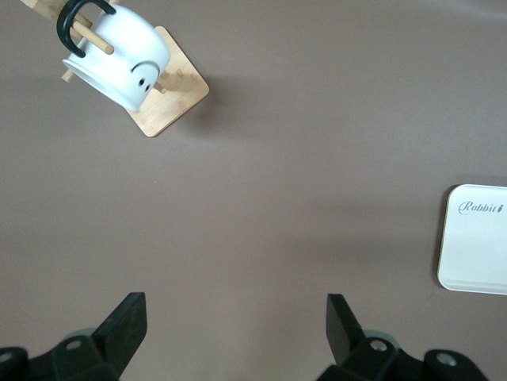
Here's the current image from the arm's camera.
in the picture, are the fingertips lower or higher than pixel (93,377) Higher.
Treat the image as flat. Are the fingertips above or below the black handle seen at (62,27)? Below.
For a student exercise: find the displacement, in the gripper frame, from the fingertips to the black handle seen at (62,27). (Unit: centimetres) 18.2 centimeters to the left; 21.4 centimeters up; 15.6 centimeters forward.
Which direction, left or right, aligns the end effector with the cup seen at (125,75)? Left.
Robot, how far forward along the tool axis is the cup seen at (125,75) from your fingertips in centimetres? 18.3 centimeters.
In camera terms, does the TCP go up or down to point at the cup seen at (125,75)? Up.
